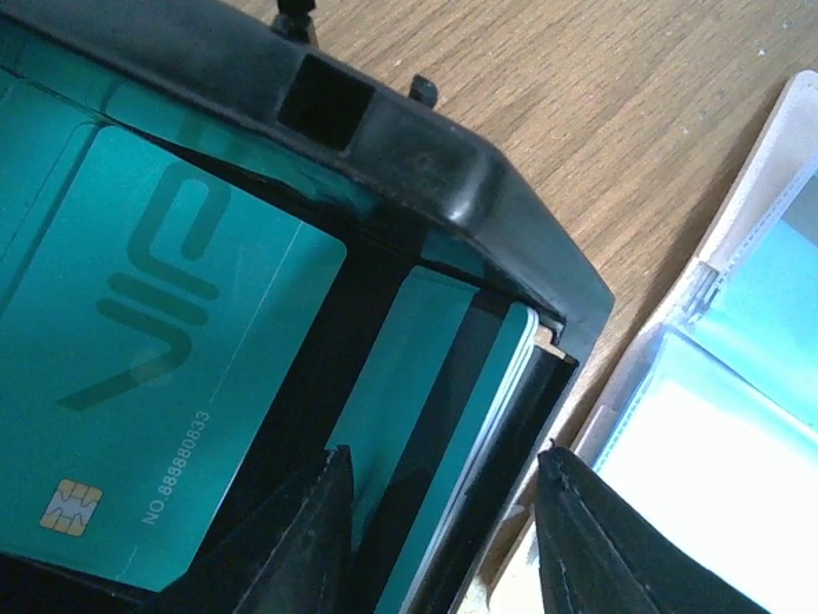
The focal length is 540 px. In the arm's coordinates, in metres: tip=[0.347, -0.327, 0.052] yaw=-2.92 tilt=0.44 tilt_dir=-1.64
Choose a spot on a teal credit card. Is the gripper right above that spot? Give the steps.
Teal credit card: at (160, 292)
Where the gripper would land: (444, 482)
Gap right in the image ≈ -0.054 m
Gap up in the image ≈ 0.033 m
Image right, in the arm's axes = (cos(yaw), sin(yaw)) = (cos(-2.92), sin(-2.92)) = (-0.976, -0.220)
Image up, in the arm's axes = (-sin(yaw), cos(yaw)) = (0.220, -0.976)
Move = gap right × image right + gap up × image up = -0.054 × (-0.976, -0.220) + 0.033 × (0.220, -0.976) = (0.060, -0.020) m
New position = tip + move = (0.347, -0.327) + (0.060, -0.020) = (0.407, -0.347) m
Distance to move = √(0.060² + (-0.020)²) = 0.063 m
Lined up (within 0.02 m)? 0.063 ≥ 0.02, so no
